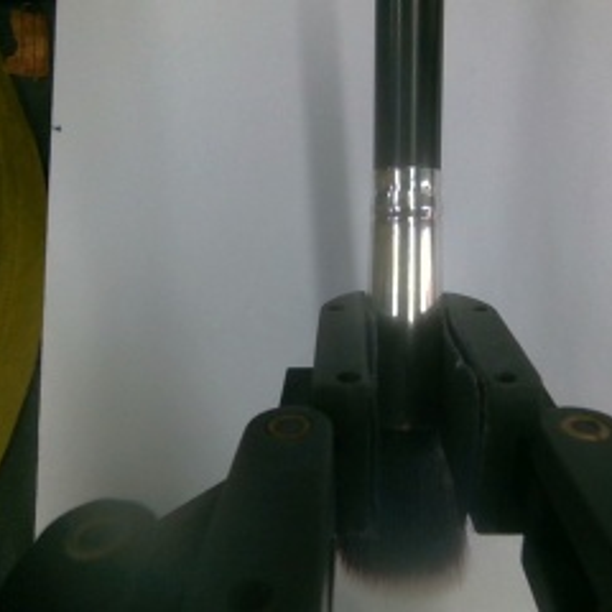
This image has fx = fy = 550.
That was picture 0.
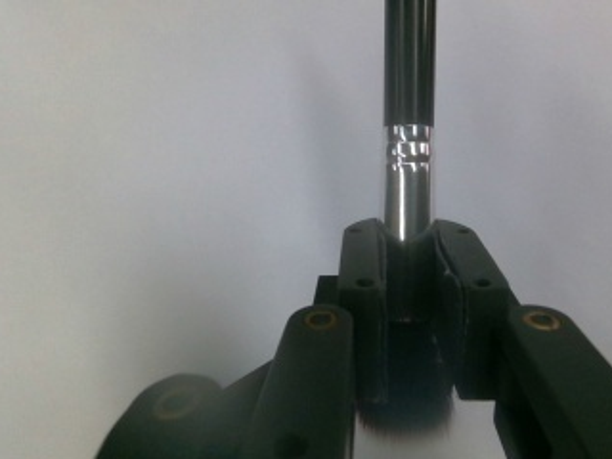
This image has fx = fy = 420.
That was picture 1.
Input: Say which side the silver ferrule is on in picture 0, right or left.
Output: Right
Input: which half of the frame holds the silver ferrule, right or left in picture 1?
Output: Right
